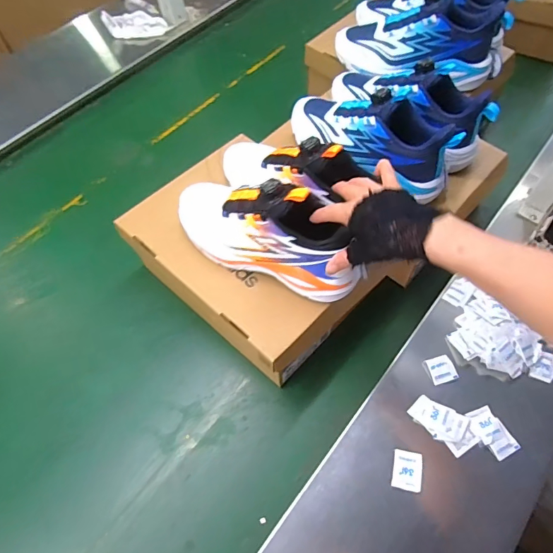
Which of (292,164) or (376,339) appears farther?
(376,339)

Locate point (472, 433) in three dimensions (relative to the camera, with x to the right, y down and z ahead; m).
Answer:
(0.257, 0.205, 0.510)

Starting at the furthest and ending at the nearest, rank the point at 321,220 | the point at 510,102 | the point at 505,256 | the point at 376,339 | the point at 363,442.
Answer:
1. the point at 510,102
2. the point at 376,339
3. the point at 363,442
4. the point at 321,220
5. the point at 505,256

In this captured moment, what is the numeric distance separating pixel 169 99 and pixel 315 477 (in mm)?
847

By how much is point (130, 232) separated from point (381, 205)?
1.174 feet

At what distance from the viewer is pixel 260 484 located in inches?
20.61

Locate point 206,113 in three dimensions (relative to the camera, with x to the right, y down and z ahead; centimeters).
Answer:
(-14.7, -34.8, 92.8)

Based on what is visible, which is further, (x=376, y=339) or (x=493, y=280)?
(x=376, y=339)

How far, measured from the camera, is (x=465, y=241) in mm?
358

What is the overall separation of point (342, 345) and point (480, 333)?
200mm

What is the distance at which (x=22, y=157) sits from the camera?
34.01 inches

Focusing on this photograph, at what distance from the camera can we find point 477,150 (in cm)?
62.1

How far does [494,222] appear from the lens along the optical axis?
70.5 cm

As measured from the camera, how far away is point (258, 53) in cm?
101.4

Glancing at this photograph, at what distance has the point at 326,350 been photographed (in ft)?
2.043

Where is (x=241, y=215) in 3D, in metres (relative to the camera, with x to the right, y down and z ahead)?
(-0.039, -0.071, 0.499)

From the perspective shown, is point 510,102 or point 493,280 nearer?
point 493,280

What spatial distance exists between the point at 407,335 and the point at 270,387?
0.218 m

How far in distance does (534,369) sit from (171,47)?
3.278 feet

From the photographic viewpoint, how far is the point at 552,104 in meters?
0.861

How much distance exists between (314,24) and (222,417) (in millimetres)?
976

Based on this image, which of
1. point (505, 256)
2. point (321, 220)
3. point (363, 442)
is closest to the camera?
point (505, 256)

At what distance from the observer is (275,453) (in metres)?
0.545
